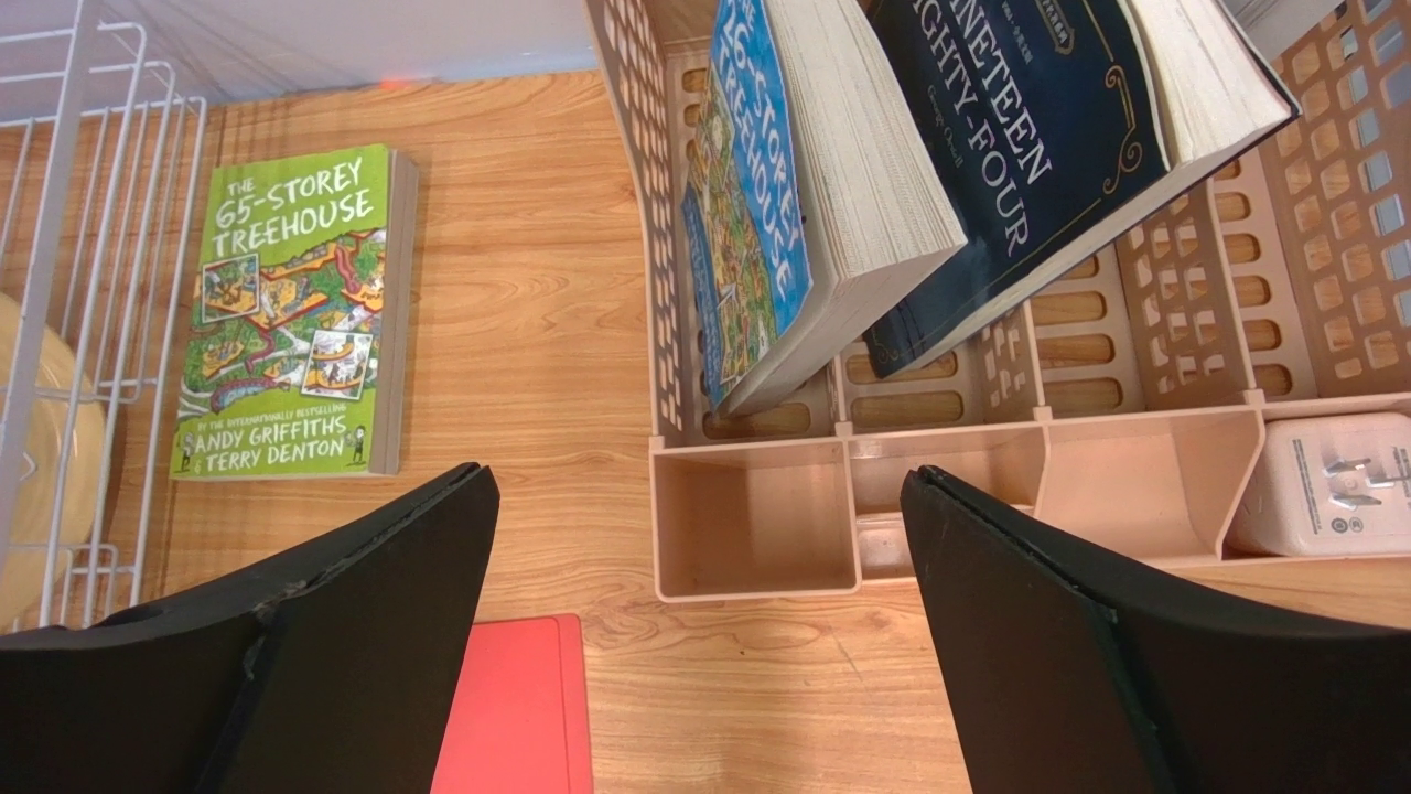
Next: overall length of the green Treehouse book near <301, 293>. Use mm. Answer: Around 196 mm.
Any idea how wide the green Treehouse book near <301, 293> is? Use mm. Answer: Around 134 mm.
Now determine: the rack near <100, 117> or the peach organizer near <1099, 373>, which is farther from the camera? Answer: The rack.
